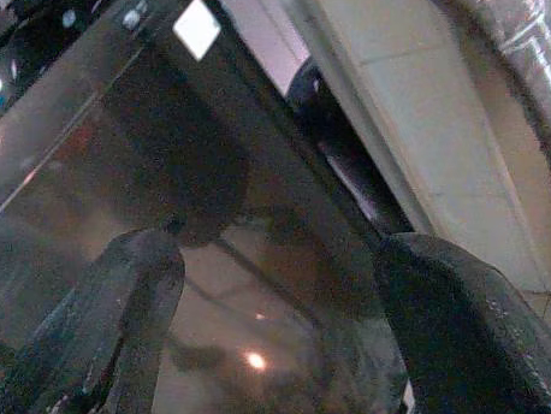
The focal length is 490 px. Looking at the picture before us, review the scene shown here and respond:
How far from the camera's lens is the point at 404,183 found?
779mm

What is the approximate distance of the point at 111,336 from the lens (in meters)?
0.063

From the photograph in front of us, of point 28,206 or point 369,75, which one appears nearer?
point 28,206

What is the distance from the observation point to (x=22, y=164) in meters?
0.410

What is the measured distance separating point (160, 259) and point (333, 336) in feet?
2.162

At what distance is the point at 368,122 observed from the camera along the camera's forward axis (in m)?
0.714

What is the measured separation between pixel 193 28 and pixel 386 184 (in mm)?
471

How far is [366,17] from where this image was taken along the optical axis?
0.585 m

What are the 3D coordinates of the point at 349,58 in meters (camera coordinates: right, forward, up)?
(0.096, 0.643, 0.195)

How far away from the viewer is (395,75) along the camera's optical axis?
0.630 metres

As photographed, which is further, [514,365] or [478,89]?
[478,89]

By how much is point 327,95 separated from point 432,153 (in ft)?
0.650

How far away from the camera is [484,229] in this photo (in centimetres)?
77.8

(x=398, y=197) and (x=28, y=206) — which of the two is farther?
(x=398, y=197)

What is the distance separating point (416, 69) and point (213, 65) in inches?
9.83

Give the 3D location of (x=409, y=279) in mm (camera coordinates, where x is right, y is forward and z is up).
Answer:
(24, 91, -13)

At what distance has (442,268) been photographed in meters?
0.080

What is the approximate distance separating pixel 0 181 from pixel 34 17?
0.402 meters

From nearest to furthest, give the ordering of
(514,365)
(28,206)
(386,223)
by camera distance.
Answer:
(514,365), (28,206), (386,223)

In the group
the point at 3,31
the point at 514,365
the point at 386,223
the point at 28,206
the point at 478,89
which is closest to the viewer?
the point at 514,365

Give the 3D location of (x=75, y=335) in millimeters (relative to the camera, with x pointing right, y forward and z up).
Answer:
(-27, 64, -17)

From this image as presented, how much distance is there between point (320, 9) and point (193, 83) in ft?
0.634

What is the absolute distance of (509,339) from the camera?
0.215 ft
